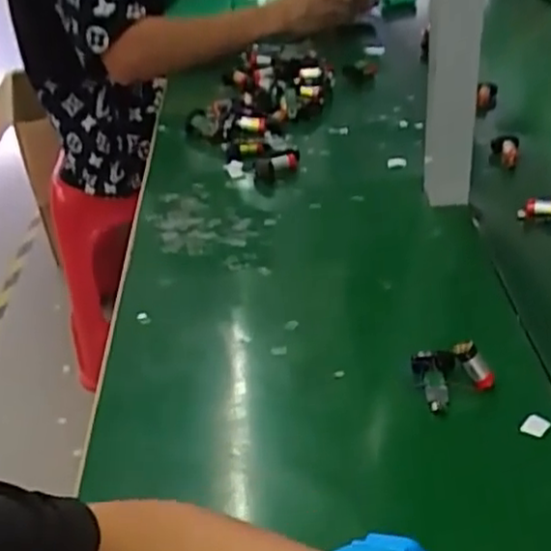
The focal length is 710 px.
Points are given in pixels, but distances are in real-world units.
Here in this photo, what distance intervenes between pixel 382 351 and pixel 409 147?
388 millimetres

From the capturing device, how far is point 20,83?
1717mm

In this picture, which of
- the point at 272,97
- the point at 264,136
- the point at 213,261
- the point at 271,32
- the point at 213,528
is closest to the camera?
the point at 213,528

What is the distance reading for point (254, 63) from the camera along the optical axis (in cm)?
108.7

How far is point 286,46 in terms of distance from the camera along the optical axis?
3.688ft

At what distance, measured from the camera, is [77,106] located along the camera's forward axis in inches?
51.26

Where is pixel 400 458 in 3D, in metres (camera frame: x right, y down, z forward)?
(0.089, 0.131, 0.491)

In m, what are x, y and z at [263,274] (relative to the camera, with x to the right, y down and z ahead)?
(-0.011, -0.001, 0.646)

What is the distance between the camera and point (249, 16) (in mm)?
1079

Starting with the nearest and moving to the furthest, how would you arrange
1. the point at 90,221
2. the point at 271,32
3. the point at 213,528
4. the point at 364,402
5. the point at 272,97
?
the point at 213,528, the point at 364,402, the point at 272,97, the point at 271,32, the point at 90,221

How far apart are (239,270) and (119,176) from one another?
70.0 centimetres

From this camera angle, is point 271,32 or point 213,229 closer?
point 213,229

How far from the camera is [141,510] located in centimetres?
32.4

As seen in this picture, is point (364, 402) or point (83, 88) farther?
point (83, 88)

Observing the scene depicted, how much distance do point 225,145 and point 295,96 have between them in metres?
0.16

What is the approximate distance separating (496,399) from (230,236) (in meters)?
0.32

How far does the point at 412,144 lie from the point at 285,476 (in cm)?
50.9

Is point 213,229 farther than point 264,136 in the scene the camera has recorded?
No

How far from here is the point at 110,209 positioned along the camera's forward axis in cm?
138.6

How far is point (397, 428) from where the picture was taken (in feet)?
1.65

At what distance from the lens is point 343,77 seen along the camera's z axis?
1.04 m

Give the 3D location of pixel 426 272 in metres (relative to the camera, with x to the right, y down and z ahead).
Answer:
(0.137, -0.003, 0.631)

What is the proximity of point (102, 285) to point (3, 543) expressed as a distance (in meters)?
1.29
